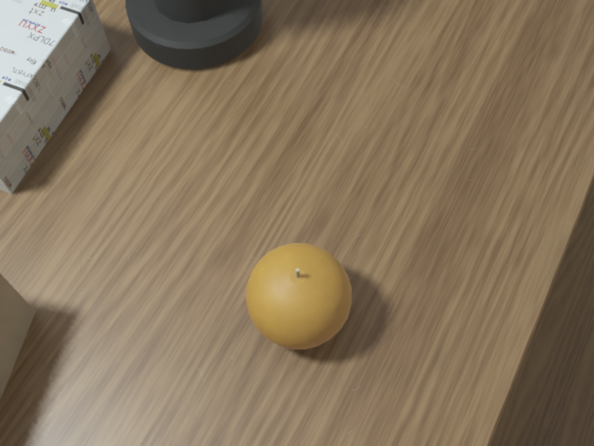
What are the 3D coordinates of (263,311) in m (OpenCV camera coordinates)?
(-0.023, 0.059, 0.498)

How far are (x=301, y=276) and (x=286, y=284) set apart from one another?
0.039ft

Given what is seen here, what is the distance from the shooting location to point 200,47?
637mm

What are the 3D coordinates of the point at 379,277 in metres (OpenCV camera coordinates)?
(0.063, 0.042, 0.568)

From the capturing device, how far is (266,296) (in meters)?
0.496

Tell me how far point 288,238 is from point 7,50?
0.888 ft

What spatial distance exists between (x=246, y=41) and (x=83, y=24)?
0.140 meters

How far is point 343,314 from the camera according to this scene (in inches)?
19.96

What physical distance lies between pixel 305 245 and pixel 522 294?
6.81 inches

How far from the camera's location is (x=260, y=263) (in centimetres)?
51.5

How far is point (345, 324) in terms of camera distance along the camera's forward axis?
0.551 m

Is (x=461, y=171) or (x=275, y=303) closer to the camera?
(x=275, y=303)

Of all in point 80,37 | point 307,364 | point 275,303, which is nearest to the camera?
point 275,303

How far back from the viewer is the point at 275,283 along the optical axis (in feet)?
1.625

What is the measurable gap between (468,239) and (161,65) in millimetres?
311

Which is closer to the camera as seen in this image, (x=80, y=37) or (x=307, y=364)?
(x=307, y=364)

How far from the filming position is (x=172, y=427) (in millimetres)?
519

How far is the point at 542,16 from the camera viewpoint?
0.685 metres

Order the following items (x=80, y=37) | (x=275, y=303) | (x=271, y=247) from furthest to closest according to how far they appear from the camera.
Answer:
1. (x=80, y=37)
2. (x=271, y=247)
3. (x=275, y=303)

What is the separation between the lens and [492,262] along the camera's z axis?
0.572 m

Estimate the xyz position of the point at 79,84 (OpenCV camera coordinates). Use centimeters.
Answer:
(-19.0, -12.1, 64.9)

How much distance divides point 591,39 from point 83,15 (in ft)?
1.465
